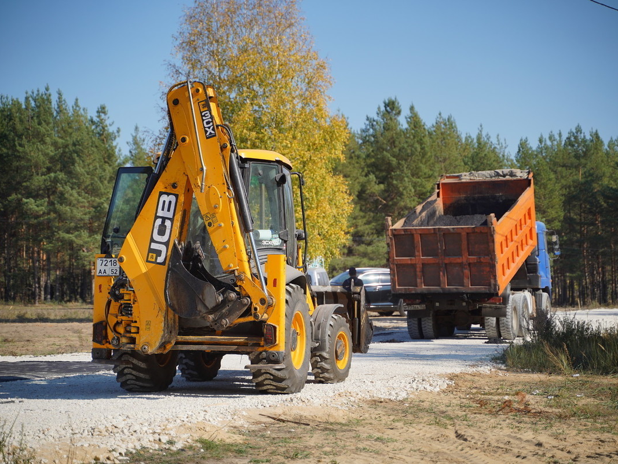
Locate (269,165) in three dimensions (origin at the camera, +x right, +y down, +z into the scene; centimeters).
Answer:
(-52, -88, 948)

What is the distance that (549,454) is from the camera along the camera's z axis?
5873 millimetres

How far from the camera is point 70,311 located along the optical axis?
39.6 m

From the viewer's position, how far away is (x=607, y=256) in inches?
2315

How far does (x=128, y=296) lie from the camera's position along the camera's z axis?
841 cm

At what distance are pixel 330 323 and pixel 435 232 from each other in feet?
24.4

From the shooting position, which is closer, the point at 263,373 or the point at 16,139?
the point at 263,373

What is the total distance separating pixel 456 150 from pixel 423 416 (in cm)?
5962

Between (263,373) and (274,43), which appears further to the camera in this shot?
(274,43)

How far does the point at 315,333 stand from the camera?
382 inches

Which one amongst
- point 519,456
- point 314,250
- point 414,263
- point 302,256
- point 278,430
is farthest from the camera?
point 314,250

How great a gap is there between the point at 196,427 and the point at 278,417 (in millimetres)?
1069

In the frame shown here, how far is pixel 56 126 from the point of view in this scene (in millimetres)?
60272

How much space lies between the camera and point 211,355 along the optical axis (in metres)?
10.7

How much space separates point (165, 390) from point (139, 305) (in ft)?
5.97

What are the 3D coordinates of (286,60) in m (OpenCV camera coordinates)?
(-0.91, -6.89, 28.87)

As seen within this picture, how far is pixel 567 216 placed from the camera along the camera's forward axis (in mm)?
63033

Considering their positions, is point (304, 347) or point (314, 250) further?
point (314, 250)

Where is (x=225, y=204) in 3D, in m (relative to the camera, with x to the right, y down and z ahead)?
(-0.96, -0.32, 8.30)

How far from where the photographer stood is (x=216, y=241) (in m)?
8.26

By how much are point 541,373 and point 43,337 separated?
1448 centimetres

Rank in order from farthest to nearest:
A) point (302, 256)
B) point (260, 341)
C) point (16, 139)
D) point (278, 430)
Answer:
point (16, 139), point (302, 256), point (260, 341), point (278, 430)

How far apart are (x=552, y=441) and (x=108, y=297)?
5.23 meters
